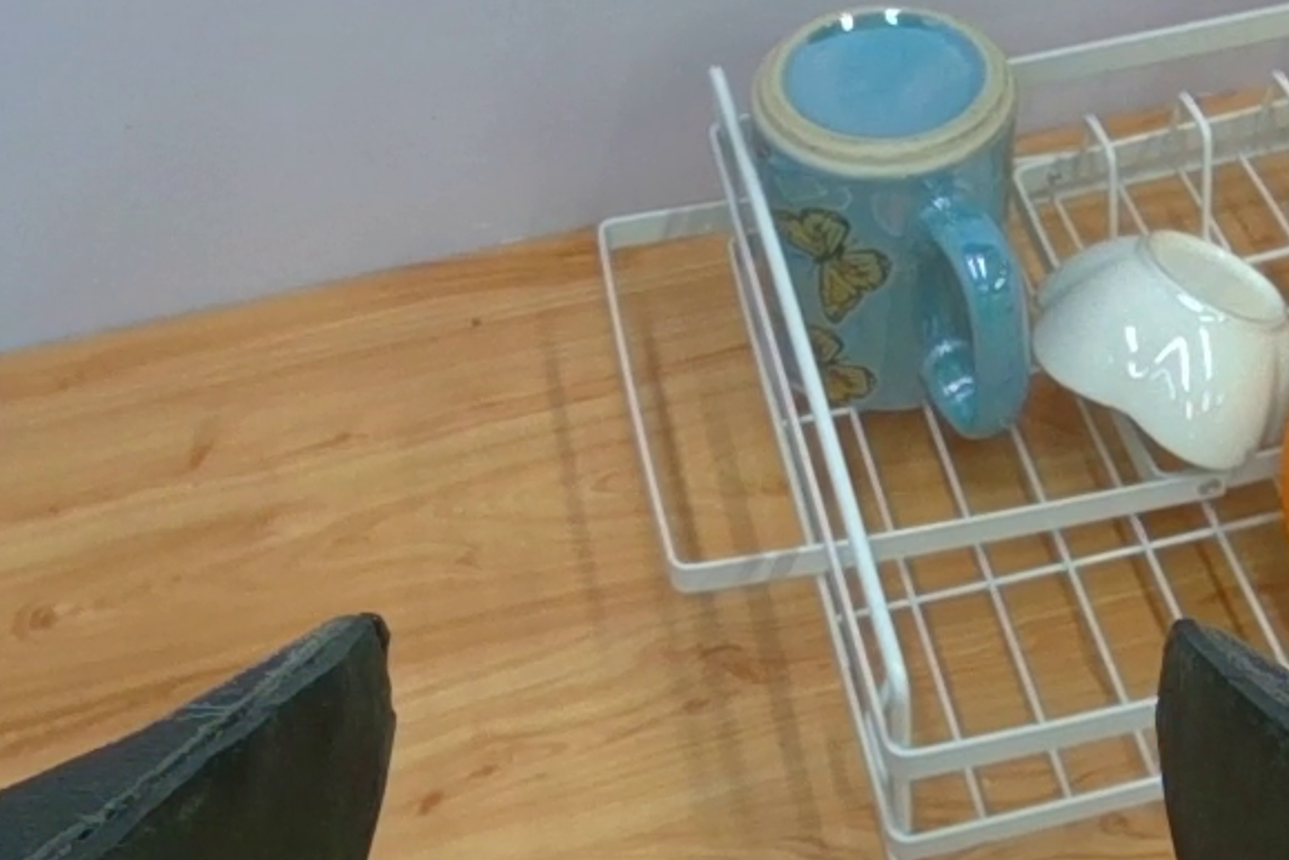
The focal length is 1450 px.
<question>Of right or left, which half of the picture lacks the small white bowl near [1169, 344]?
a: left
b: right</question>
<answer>a: left</answer>
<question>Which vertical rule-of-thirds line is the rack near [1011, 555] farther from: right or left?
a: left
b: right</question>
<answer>a: left</answer>
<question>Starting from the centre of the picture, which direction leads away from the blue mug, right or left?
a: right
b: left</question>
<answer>b: left</answer>
